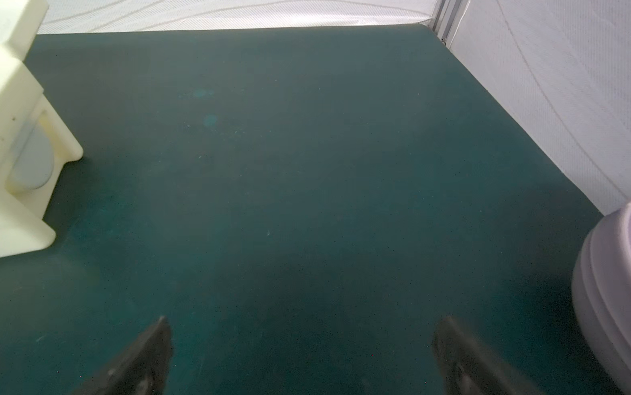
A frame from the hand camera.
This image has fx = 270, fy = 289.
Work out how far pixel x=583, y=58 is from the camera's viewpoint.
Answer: 0.268 m
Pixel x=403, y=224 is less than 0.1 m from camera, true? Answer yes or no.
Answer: No
